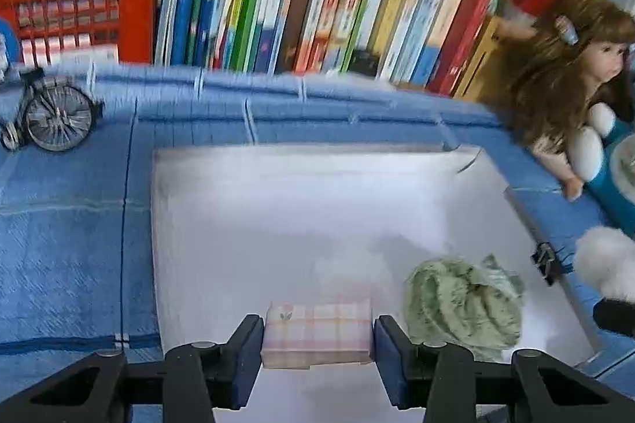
> Which sits closer to the camera, the model bicycle or the plush, in this frame?
the plush
> Depth reading at the blue checked cloth near (6, 262)?
approx. 0.233 m
> Checking: how far is the crumpled green cloth near (462, 305) from my camera right now?
approx. 0.258 m
> Given the white tray and the folded pink plaid cloth near (318, 331), return the one farther from the camera.
the white tray
